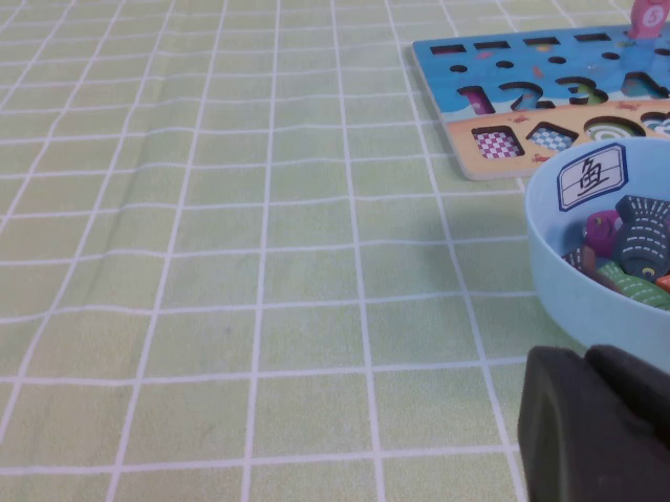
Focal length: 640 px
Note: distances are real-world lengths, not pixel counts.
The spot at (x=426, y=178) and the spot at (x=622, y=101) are 0.15 m apart.
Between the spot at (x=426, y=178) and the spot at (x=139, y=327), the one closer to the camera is the spot at (x=139, y=327).
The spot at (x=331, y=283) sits 0.31 m from the camera.
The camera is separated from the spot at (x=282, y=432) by 0.25 m.
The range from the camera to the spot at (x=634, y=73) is 0.44 m.
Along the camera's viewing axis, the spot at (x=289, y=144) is 0.40 m out.
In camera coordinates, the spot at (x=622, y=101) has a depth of 0.41 m.
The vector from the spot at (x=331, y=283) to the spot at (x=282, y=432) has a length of 0.08 m.
